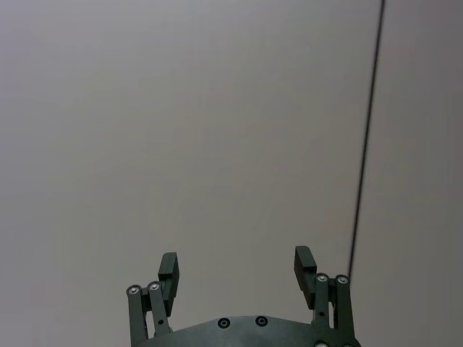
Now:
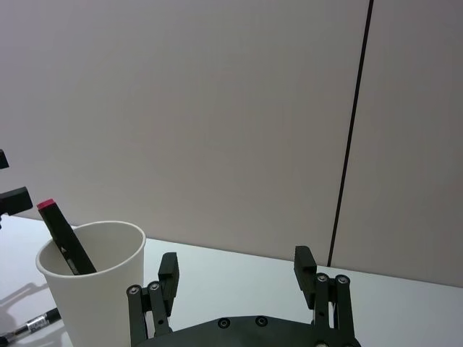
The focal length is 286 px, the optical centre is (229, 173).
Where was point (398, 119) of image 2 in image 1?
[401, 256]
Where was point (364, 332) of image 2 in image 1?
out of view
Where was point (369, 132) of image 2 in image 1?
[373, 268]
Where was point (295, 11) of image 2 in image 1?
[299, 141]
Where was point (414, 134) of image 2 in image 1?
[417, 272]
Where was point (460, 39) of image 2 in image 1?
[449, 185]
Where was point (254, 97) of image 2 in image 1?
[249, 222]
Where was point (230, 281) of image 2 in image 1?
out of view
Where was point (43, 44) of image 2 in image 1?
out of view
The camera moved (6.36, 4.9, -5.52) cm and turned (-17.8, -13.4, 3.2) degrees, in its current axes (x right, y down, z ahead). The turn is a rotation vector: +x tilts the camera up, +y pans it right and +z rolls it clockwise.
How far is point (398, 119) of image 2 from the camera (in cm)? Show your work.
In image 1: (401, 256)
Lens distortion: small
Without the rotation = (401, 256) rotated by (17.8, 13.4, -3.2) degrees = (502, 158)
Shift in x = 502 − 398 = 104 px
Pixels from centre = 502 − 229 = 273 px
Depth = (focal length × move right − pixels from centre × move ahead) ÷ shift = (286 × 6.36 − 273 × (-5.52)) ÷ 104 = (1818.96 − (-1506.96)) ÷ 104 = 3325.92 ÷ 104 = 32.0 cm
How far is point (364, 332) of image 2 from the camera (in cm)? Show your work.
In image 1: out of view, so can't triangulate
Depth ≈ 32.1 cm
